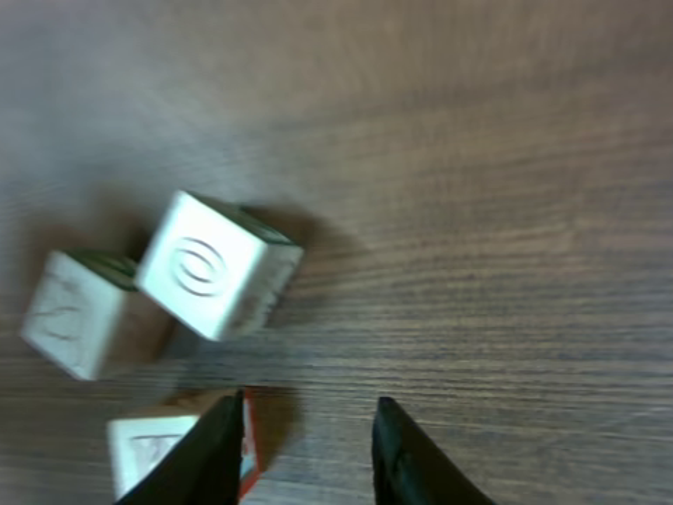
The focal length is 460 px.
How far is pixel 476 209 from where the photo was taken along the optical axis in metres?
0.129

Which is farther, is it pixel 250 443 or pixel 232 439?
pixel 250 443

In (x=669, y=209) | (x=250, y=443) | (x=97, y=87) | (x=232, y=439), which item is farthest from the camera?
(x=97, y=87)

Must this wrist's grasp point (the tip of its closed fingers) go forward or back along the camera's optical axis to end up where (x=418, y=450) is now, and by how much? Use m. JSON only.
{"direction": "back", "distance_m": 0.025}

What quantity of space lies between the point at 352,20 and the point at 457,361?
107 mm

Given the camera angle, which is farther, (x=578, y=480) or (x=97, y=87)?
(x=97, y=87)

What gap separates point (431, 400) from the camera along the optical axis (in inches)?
5.16

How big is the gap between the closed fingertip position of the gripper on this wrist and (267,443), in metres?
0.058

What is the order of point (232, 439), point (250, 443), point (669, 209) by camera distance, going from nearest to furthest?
point (232, 439) → point (669, 209) → point (250, 443)

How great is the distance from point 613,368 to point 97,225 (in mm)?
171

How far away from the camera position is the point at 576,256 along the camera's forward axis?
0.122 m

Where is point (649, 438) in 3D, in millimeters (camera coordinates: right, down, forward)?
(77, 46, 117)

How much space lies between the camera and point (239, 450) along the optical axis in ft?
0.303

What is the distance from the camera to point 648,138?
119 mm

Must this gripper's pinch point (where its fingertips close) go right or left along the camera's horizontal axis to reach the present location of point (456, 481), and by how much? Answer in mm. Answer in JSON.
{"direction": "right", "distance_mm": 22}

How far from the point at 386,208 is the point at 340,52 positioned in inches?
2.02

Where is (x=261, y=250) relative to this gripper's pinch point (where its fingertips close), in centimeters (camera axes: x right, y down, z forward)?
(-1.3, -3.5, 2.1)

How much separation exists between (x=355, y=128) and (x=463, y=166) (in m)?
0.034

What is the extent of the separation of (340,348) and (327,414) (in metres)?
0.021

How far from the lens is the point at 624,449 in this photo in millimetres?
118

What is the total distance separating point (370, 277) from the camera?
0.137m

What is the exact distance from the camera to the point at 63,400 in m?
0.167

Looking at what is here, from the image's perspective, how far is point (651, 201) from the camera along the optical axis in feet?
0.388

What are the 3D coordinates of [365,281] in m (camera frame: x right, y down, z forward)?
(0.008, 0.009, 0.137)

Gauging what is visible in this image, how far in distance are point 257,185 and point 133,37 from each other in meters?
0.078

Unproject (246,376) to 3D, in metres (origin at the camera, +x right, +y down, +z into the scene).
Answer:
(-0.030, 0.040, 0.147)

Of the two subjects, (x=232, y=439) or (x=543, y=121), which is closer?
(x=232, y=439)
